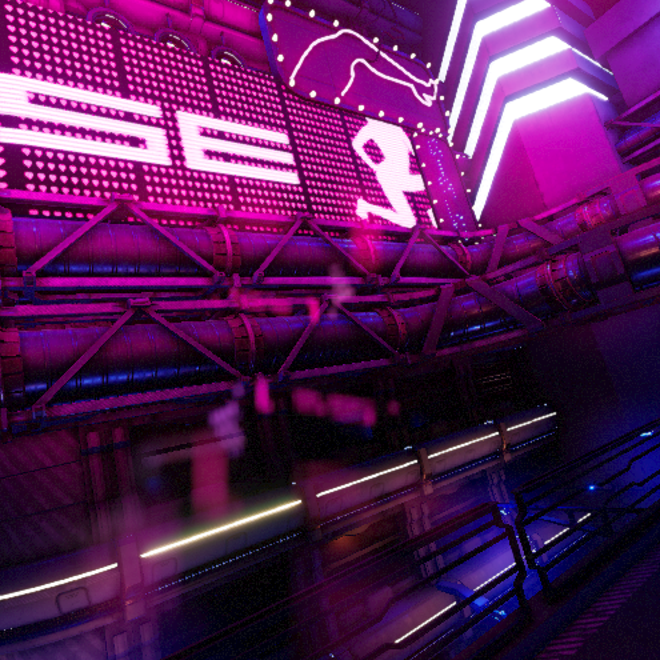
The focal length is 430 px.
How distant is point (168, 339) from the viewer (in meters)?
8.96

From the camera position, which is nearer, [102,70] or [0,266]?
[0,266]

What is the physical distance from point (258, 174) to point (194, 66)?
406cm

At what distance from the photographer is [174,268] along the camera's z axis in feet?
33.5

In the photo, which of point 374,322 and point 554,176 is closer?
point 374,322

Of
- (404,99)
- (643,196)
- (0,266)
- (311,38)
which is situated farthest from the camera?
(404,99)

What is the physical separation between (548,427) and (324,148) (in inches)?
635

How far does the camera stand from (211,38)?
17.0m

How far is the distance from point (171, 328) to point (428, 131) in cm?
1726

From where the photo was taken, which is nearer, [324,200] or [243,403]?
[243,403]

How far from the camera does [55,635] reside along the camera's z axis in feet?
27.8

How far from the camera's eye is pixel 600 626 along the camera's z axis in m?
4.58

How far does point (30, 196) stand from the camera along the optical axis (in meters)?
8.36

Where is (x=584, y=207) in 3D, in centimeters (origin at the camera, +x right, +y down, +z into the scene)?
(926, -447, 1688)

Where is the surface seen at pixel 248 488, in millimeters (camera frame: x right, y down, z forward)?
(-2490, 4779, 12441)

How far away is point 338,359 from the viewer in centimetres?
1235

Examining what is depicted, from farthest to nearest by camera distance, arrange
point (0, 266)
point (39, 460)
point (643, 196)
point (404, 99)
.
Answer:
point (404, 99)
point (643, 196)
point (39, 460)
point (0, 266)

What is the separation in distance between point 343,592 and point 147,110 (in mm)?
16016

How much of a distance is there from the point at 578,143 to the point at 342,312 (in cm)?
1709

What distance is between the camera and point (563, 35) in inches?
923

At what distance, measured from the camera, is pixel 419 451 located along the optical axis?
1537 centimetres

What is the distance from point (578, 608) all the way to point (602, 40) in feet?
86.3

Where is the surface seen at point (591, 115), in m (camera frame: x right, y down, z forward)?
(12.11, -10.02, 21.72)
